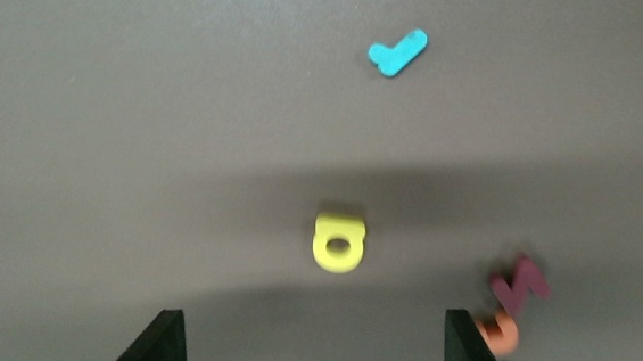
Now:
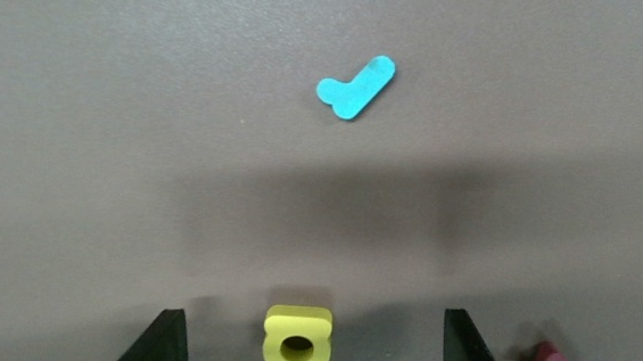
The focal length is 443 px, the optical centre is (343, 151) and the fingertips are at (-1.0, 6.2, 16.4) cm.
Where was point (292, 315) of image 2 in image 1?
[335, 219]
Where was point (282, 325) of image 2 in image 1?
[328, 227]
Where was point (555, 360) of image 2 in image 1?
[528, 266]
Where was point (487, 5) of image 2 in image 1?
out of view
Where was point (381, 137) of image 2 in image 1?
[413, 91]
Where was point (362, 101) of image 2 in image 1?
[401, 63]
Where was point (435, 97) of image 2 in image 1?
[455, 63]
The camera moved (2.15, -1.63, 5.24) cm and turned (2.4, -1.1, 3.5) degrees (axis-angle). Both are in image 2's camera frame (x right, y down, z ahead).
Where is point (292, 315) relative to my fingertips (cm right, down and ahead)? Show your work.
Match in image 1: (335, 219)
Lens distortion: small
Without the rotation = (335, 219) rotated by (-2.4, 1.1, -3.5) degrees = (348, 238)
Parallax in y = 238 − 315 = -77 px
Pixels from centre = 238 − 151 = 87 px
Depth = (focal length × move down − pixels from centre × move ahead) ÷ parallax = (443 × (-1.63) − 87 × 5.24) ÷ (-77) = (-722.09 − 455.88) ÷ (-77) = -1177.97 ÷ (-77) = 15.3 cm
Right of the camera = (x − centre x) × depth ÷ focal length = (292 − 343) × 15.3 ÷ 443 = -1.8 cm
Down from the camera = (y − centre y) × depth ÷ focal length = (315 − 151) × 15.3 ÷ 443 = 5.7 cm
Offset = (right, down, depth) − fingertips = (-1.8, 5.7, 15.3) − (-1.0, 6.2, 16.4) = (-0.8, -0.5, -1.1) cm
Between the fingers? yes
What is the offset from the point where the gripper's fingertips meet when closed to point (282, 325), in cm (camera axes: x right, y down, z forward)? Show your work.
Match in image 1: (328, 227)
Lens distortion: small
Without the rotation = (328, 227) rotated by (-2.4, 1.1, -3.5) degrees = (342, 247)
Parallax in y = 247 − 325 = -78 px
Pixels from centre = 247 − 151 = 96 px
Depth = (focal length × move down − pixels from centre × move ahead) ÷ parallax = (443 × (-1.63) − 96 × 5.24) ÷ (-78) = (-722.09 − 503.04) ÷ (-78) = -1225.13 ÷ (-78) = 15.7 cm
Right of the camera = (x − centre x) × depth ÷ focal length = (282 − 343) × 15.7 ÷ 443 = -2.2 cm
Down from the camera = (y − centre y) × depth ÷ focal length = (325 − 151) × 15.7 ÷ 443 = 6.2 cm
Offset = (right, down, depth) − fingertips = (-2.2, 6.2, 15.7) − (-1.0, 6.2, 16.4) = (-1.2, 0.0, -0.7) cm
Between the fingers? yes
